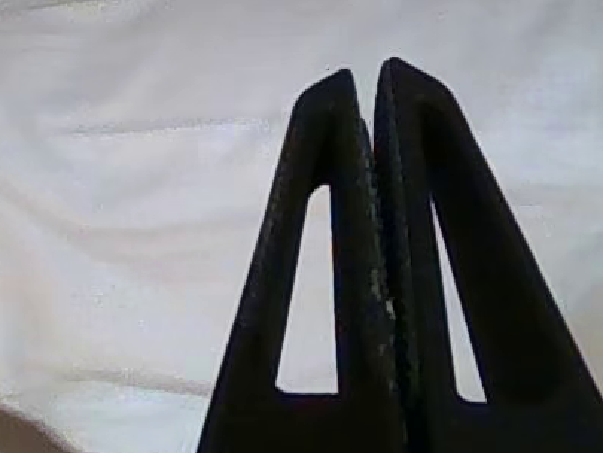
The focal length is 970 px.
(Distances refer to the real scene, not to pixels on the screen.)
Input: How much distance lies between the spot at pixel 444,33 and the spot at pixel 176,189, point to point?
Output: 15.1 cm
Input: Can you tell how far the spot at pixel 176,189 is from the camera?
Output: 48.0 cm
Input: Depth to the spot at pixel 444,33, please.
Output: 46.5 cm
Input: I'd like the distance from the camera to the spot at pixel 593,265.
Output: 48.1 cm
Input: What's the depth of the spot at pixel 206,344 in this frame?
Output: 54.6 cm
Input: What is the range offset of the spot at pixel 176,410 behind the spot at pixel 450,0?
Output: 11.3 cm
